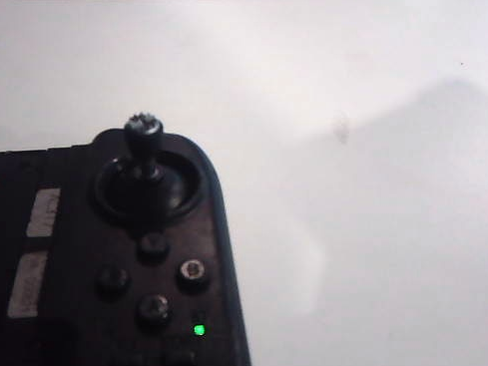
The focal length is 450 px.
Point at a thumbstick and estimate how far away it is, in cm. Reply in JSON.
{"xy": [143, 129], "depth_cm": 10.6}
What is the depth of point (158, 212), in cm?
11.2
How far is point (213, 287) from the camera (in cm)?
9.7
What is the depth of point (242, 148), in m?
0.19
